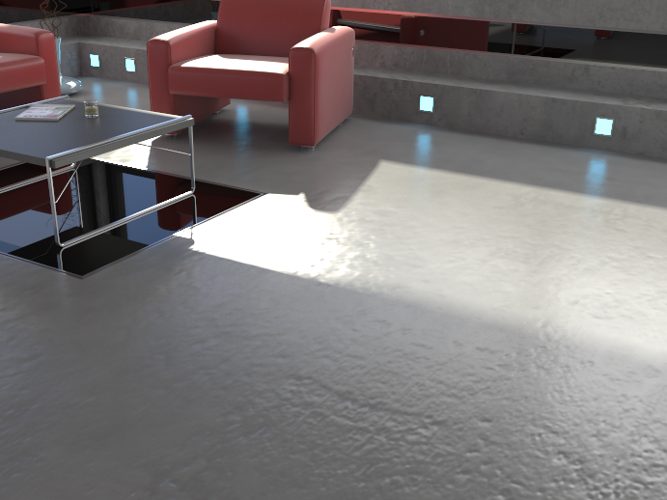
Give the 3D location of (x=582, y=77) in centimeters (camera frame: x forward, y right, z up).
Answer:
(608, 173, 119)

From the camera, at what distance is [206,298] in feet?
11.4

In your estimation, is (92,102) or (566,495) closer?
(566,495)

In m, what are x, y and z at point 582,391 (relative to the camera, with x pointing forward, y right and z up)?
(2.87, 0.83, -0.47)

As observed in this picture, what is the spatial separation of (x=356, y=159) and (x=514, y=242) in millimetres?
1582

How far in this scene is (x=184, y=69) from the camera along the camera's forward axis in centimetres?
554

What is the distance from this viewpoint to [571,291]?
3.62m

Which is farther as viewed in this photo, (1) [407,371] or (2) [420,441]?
(1) [407,371]

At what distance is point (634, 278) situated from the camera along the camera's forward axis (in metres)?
3.77

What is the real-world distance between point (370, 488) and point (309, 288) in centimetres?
136

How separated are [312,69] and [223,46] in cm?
115

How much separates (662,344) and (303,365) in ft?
4.39

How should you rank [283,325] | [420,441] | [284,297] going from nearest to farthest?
[420,441], [283,325], [284,297]

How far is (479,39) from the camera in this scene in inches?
251

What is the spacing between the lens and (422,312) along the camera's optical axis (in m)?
3.41

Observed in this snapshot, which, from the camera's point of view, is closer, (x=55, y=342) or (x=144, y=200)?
(x=55, y=342)

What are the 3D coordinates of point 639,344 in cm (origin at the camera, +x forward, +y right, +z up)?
(320, 113, -35)

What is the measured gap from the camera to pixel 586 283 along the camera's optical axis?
12.2ft

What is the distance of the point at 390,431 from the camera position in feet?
8.58

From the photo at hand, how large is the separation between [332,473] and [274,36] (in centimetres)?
433

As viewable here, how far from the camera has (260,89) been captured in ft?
17.8

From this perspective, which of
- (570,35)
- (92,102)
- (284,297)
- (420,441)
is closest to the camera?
(420,441)

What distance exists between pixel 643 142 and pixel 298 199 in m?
2.41
